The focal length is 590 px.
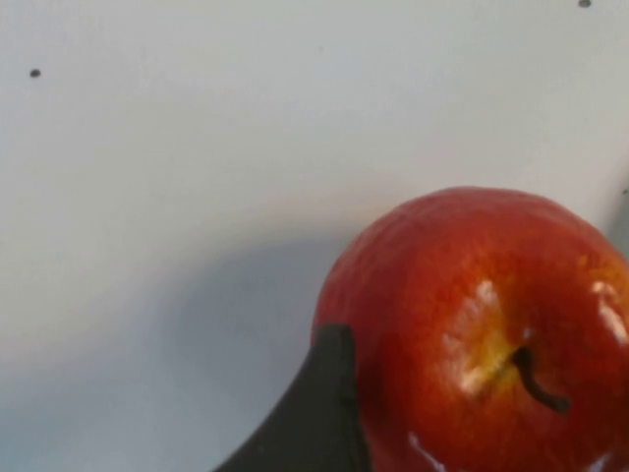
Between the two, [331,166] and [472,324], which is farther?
[331,166]

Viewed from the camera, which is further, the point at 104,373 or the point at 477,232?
the point at 104,373

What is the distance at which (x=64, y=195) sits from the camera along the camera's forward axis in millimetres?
190

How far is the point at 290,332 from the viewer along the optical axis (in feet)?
0.62

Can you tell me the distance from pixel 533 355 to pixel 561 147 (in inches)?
4.76

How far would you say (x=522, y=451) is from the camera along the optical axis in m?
0.10

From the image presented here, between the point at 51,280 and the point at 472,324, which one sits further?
the point at 51,280

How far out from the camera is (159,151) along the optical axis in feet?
0.63

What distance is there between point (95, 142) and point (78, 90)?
1.7cm

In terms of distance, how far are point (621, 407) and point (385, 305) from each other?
0.04m

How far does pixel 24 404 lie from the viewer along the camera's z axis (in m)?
0.19

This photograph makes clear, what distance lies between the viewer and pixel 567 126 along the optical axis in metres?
0.21

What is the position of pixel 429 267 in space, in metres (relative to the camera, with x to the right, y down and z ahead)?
(0.022, 0.003, 0.108)

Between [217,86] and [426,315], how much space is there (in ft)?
0.40

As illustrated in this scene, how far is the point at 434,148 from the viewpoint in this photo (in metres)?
0.20

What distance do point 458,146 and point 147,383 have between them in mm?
129

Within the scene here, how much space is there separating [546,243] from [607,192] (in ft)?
0.36

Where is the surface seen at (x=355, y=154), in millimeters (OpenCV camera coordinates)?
(15, -31, 198)

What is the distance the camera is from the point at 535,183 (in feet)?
0.68

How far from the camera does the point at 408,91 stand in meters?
0.21

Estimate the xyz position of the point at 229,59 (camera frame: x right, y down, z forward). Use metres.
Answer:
(-0.027, -0.062, 0.196)
